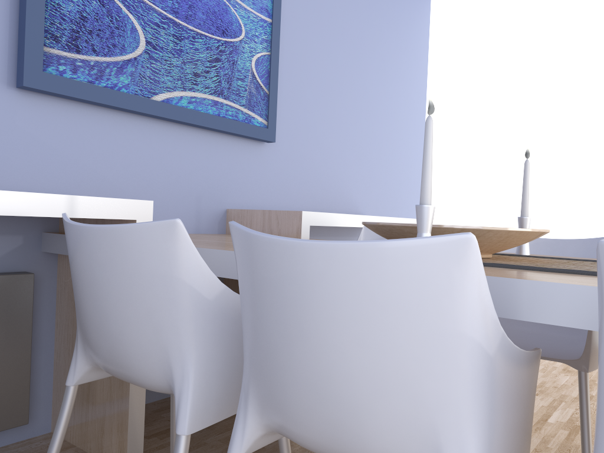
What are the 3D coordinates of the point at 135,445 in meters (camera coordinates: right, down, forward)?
(-0.52, 0.68, 1.62)

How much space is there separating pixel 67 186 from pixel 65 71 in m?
0.40

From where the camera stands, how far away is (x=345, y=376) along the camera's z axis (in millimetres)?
745

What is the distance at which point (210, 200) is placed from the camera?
244 cm

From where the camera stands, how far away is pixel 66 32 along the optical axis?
5.89ft

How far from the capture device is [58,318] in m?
1.86

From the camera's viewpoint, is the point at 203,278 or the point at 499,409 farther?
the point at 203,278

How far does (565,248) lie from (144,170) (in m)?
1.68

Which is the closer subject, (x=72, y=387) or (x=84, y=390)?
(x=72, y=387)

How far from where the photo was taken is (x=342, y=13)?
127 inches

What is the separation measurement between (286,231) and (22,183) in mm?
1038

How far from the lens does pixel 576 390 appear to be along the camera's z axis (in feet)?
8.71

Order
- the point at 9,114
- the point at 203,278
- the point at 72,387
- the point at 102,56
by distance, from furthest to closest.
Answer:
the point at 102,56 > the point at 9,114 > the point at 72,387 > the point at 203,278

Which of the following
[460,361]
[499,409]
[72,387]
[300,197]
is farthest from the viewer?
[300,197]

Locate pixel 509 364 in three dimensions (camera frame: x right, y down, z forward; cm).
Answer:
(31, 21, 78)

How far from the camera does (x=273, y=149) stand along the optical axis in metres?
2.78

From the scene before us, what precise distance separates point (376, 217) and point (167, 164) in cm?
112

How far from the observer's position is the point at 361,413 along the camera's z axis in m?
0.75

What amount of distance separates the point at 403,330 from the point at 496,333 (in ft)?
0.47

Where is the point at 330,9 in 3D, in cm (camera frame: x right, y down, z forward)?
(17, -130, 314)

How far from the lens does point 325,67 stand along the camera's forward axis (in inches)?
123

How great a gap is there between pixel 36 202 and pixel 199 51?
46.0 inches

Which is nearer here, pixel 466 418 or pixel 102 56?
pixel 466 418
